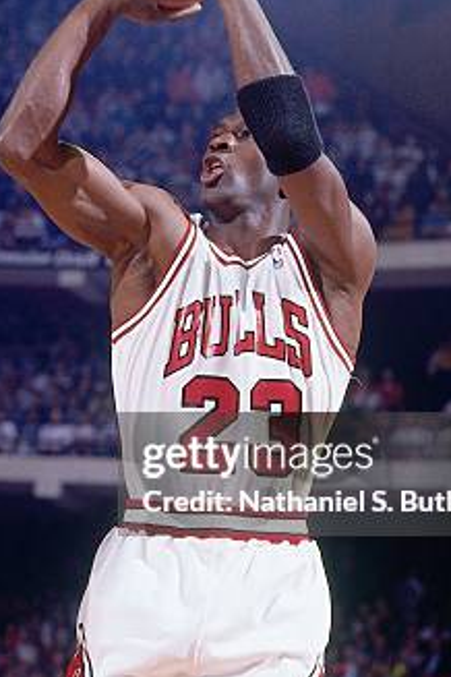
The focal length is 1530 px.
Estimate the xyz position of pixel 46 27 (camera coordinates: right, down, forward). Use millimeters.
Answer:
(-2831, -4906, 23924)

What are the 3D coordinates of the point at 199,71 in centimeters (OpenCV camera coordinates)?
(-39, -403, 2292)

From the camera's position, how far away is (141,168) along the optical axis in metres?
21.1

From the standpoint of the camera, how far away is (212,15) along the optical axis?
23746 millimetres

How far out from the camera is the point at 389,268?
766 inches

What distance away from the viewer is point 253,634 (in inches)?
148

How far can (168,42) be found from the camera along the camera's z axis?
2382 cm

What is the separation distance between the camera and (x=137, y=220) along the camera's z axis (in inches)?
162

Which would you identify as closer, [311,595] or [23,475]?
[311,595]

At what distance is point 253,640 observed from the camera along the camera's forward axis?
3762 millimetres

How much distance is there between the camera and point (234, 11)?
3.91m

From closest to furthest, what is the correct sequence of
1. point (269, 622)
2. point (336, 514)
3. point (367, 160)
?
point (269, 622)
point (336, 514)
point (367, 160)

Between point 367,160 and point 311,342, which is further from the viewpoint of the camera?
point 367,160

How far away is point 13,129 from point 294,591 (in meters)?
1.38

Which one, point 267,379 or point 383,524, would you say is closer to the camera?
point 267,379

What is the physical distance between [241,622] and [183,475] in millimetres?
420

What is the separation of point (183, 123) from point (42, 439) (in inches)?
205

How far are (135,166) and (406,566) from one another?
21.5 ft

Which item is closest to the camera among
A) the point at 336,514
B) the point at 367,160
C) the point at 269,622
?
the point at 269,622

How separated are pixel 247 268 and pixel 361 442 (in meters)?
14.5

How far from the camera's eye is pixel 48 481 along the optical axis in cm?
1954

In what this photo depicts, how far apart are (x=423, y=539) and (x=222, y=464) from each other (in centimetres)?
1592

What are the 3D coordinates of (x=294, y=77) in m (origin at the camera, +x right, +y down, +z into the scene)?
(0.18, -0.67, 3.93)
